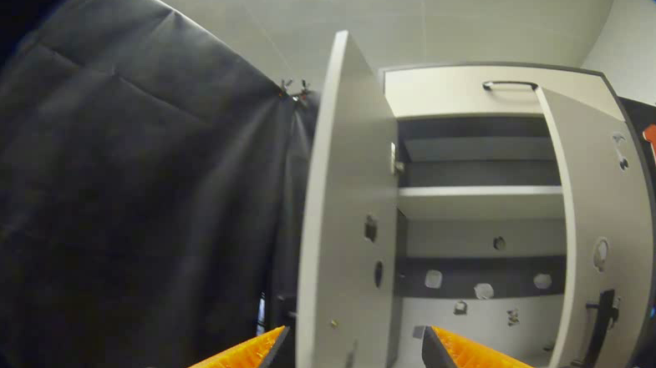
Q1. Let me check the distance from the white shelf @ column 480, row 201 to the spot at pixel column 205, row 191.
A1. 61.0 cm

Q2. The white shelf @ column 480, row 201 is how far from the camera?
A2. 44.0 cm

Q3. quick q: the white cabinet @ column 476, row 89 under 20 cm from the cam? Yes or no?
A3. No

